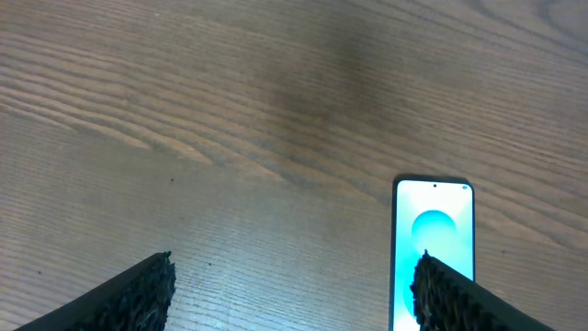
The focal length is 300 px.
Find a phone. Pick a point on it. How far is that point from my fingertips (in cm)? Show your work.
Where the fingertips would meet: at (292, 271), depth ≈ 9.5 cm
Phone: at (434, 221), depth ≈ 27.8 cm
Ahead = object depth − fingertip depth = 27.8 − 9.5 = 18.3 cm
Right of the fingertips ≈ 13.0 cm
Down from the fingertips ≈ 1.8 cm
Distance = √(ahead² + right² + down²) = √(18.3² + 13.0² + 1.8²) = 22.5 cm
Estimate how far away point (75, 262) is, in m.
0.271
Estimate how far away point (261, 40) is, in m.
0.309
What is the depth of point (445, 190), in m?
0.283
